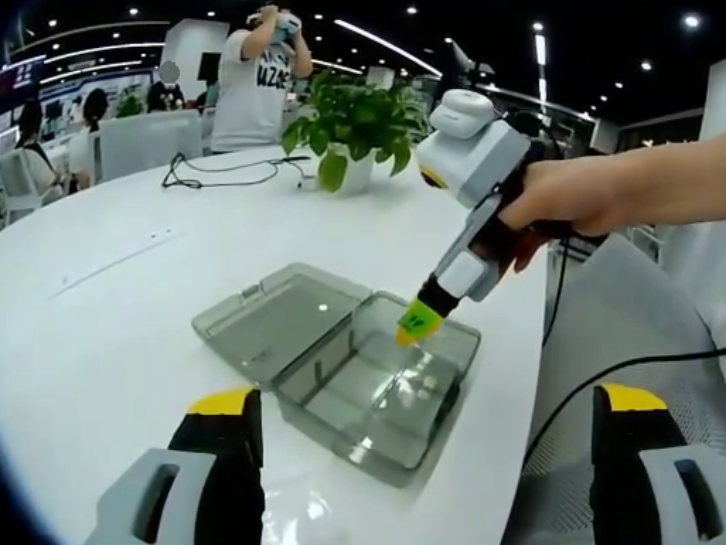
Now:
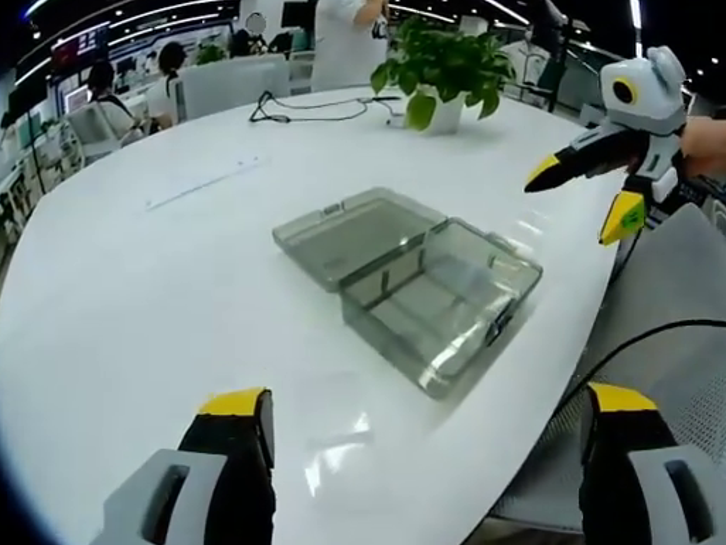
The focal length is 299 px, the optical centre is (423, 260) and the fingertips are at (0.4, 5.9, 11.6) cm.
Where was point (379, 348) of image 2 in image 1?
[328, 445]
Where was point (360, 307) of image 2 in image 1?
[296, 404]
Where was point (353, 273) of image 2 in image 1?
[285, 369]
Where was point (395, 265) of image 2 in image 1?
[326, 352]
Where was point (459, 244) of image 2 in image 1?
[388, 318]
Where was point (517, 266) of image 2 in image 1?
[453, 335]
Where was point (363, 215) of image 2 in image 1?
[283, 295]
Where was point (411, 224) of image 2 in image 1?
[334, 302]
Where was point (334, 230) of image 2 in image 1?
[256, 314]
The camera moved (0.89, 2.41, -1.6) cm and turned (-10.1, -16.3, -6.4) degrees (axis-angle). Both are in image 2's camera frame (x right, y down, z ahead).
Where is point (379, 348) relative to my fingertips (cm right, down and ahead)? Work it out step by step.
Match in image 1: (328, 445)
Lens distortion: too large to triangulate
Estimated depth: about 22.9 cm
Right of the camera: about -3.5 cm
Down from the camera: about 7.0 cm
Offset = (right, down, depth) - fingertips = (-3.5, 7.0, 22.9) - (0.4, 5.9, 11.6) = (-3.9, 1.1, 11.3) cm
Between the fingers? no
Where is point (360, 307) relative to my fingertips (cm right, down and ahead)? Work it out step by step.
Match in image 1: (296, 404)
Lens distortion: too large to triangulate
Estimated depth: about 21.4 cm
Right of the camera: about -4.7 cm
Down from the camera: about 3.5 cm
Offset = (right, down, depth) - fingertips = (-4.7, 3.5, 21.4) - (0.4, 5.9, 11.6) = (-5.1, -2.4, 9.8) cm
Between the fingers? no
